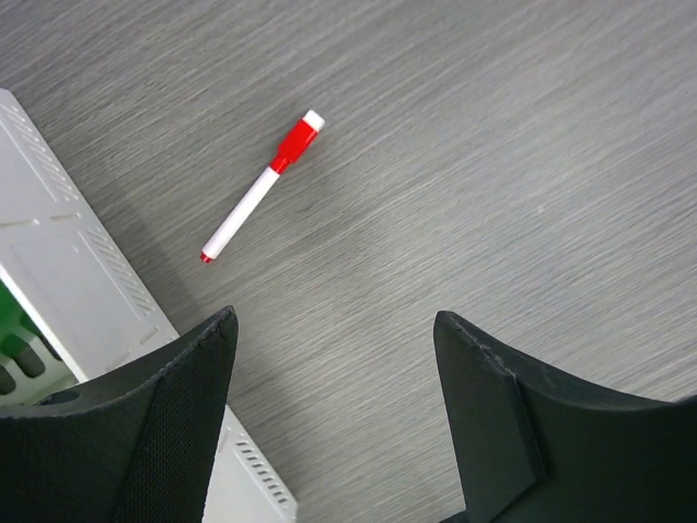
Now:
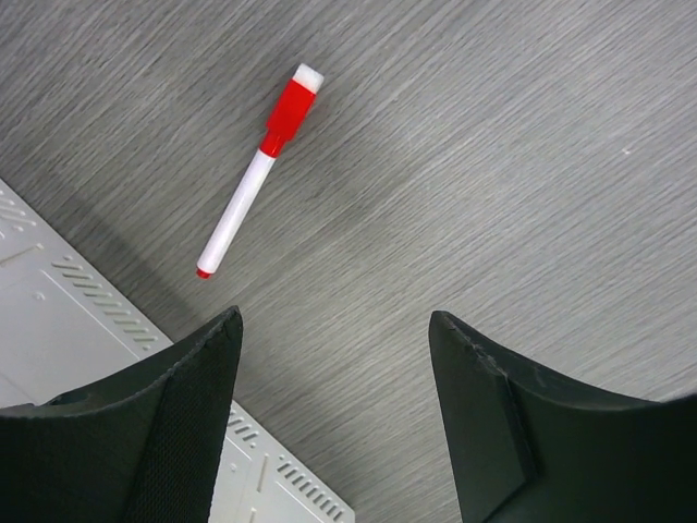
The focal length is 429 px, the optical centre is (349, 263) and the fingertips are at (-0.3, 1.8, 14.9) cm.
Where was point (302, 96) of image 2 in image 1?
[307, 132]
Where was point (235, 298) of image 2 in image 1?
[227, 284]
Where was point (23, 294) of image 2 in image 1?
[64, 245]
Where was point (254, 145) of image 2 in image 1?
[264, 163]
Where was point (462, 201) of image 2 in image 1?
[417, 229]
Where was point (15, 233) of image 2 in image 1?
[63, 201]
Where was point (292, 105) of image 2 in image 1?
[299, 137]
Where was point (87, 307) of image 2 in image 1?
[108, 270]
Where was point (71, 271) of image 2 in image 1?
[98, 240]
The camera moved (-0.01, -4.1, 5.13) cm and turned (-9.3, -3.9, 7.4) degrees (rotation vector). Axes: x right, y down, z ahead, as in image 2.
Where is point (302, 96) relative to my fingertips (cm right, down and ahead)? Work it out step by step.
Match in image 1: (307, 132)
Lens distortion: small
Without the rotation = (307, 132) rotated by (9.3, 3.9, -7.4) degrees = (312, 58)
Parallax in y = 58 − 96 = -38 px
Pixels from centre = 58 − 263 = -205 px
Depth = (focal length × move down − pixels from centre × move ahead) / parallax = (429 × (-4.1) − (-205) × 5.13) / (-38) = (-1758.9 − (-1051.65)) / (-38) = -707.25 / (-38) = 18.6 cm
Right of the camera = (x − centre x) × depth / focal length = (302 − 349) × 18.6 / 429 = -2.0 cm
Down from the camera = (y − centre y) × depth / focal length = (96 − 263) × 18.6 / 429 = -7.2 cm
Offset = (right, down, depth) − fingertips = (-2.0, -7.2, 18.6) − (-0.3, 1.8, 14.9) = (-1.7, -9.0, 3.7) cm
Would closing now pinch that exact spot? no
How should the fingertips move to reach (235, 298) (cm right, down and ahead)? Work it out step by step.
Match in image 1: (227, 284)
Lens distortion: small
Without the rotation = (227, 284) rotated by (9.3, 3.9, -7.4) degrees = (257, 228)
Parallax in y = 228 − 298 = -70 px
Pixels from centre = 228 − 263 = -35 px
Depth = (focal length × move down − pixels from centre × move ahead) / parallax = (429 × (-4.1) − (-35) × 5.13) / (-70) = (-1758.9 − (-179.55)) / (-70) = -1579.35 / (-70) = 22.6 cm
Right of the camera = (x − centre x) × depth / focal length = (235 − 349) × 22.6 / 429 = -6.0 cm
Down from the camera = (y − centre y) × depth / focal length = (298 − 263) × 22.6 / 429 = 1.8 cm
Offset = (right, down, depth) − fingertips = (-6.0, 1.8, 22.6) − (-0.3, 1.8, 14.9) = (-5.7, 0.0, 7.7) cm
Would closing now pinch that exact spot? no
